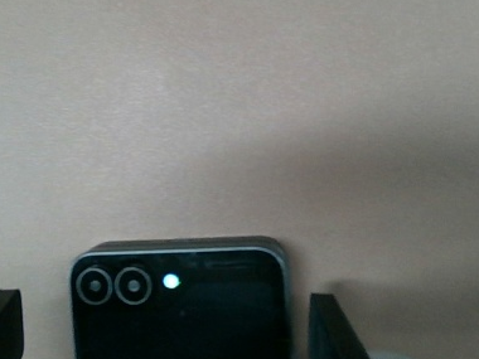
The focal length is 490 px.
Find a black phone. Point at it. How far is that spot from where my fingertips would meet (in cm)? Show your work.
Where the fingertips would meet: at (170, 305), depth: about 16.4 cm
Black phone: at (183, 334), depth: about 15.6 cm
Ahead = object depth - fingertip depth = 15.6 - 16.4 = -0.8 cm
Right of the fingertips: about 0.5 cm
Down from the fingertips: about 0.6 cm
Distance = sqrt(ahead^2 + right^2 + down^2) = sqrt((-0.8)^2 + 0.5^2 + 0.6^2) = 1.1 cm
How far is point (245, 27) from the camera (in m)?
0.166
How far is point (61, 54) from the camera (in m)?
0.179
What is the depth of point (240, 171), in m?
0.167
